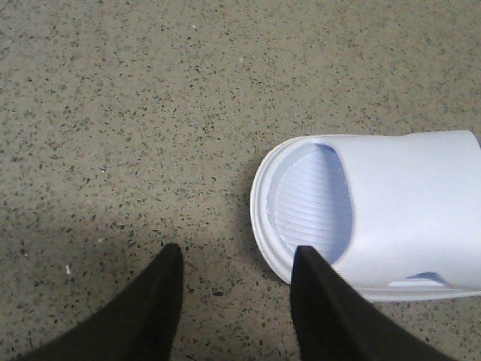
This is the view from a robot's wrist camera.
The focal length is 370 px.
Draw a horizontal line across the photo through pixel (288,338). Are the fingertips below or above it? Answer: above
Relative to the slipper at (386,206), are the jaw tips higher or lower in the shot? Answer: lower
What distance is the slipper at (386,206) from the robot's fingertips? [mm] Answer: 102 millimeters
